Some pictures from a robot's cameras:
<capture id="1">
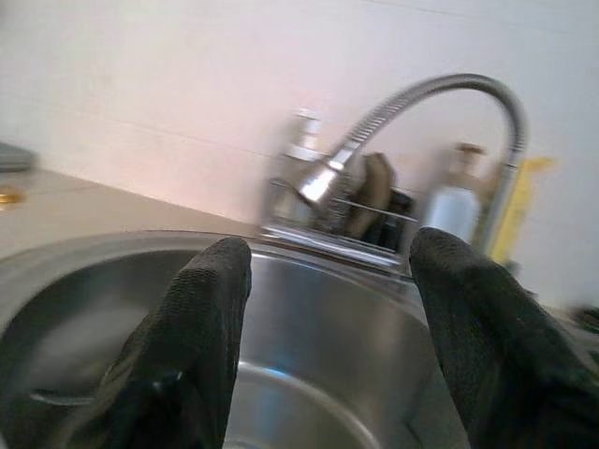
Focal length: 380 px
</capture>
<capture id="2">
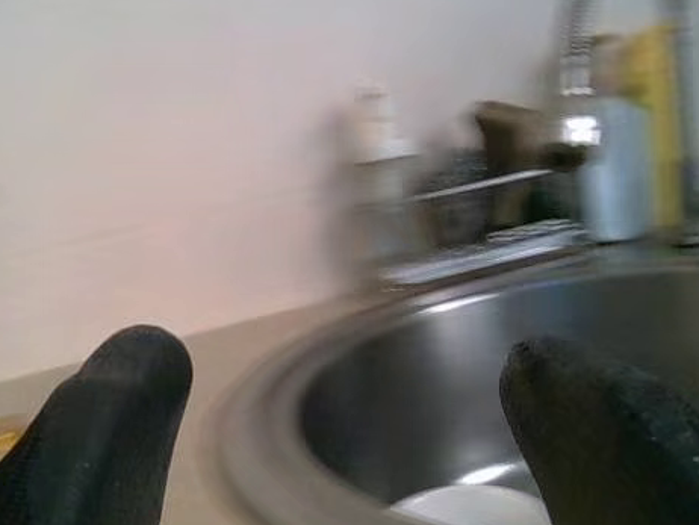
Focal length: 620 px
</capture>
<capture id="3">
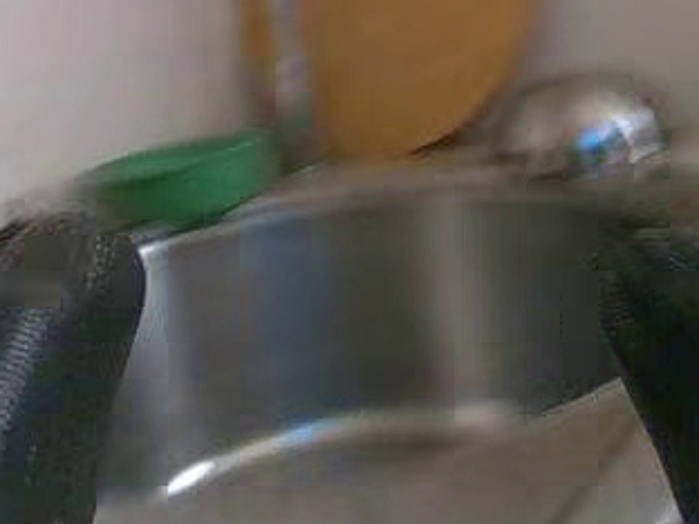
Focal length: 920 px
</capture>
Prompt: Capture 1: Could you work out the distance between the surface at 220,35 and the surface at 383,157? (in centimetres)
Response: 30.1 cm

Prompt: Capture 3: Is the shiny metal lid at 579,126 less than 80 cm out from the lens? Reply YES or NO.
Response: YES

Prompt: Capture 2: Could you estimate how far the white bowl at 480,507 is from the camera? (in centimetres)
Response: 44.8 cm

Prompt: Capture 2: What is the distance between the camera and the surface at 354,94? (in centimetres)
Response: 57.0 cm

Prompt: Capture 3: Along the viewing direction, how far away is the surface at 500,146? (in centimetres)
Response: 63.0 cm

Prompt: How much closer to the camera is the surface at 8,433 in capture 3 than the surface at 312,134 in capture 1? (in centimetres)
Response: 47.9 cm

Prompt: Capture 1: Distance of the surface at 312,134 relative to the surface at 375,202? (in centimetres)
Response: 14.4 cm

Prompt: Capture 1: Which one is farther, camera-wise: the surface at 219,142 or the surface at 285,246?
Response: the surface at 219,142

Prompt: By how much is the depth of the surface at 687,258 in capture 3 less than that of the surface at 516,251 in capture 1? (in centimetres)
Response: 42.6 cm

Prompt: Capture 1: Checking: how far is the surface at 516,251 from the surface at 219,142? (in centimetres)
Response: 45.3 cm

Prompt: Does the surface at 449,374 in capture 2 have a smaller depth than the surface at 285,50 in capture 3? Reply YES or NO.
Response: YES

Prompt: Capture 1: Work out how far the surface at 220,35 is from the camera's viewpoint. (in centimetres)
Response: 55.6 cm

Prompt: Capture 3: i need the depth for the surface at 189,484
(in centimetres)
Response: 56.8 cm

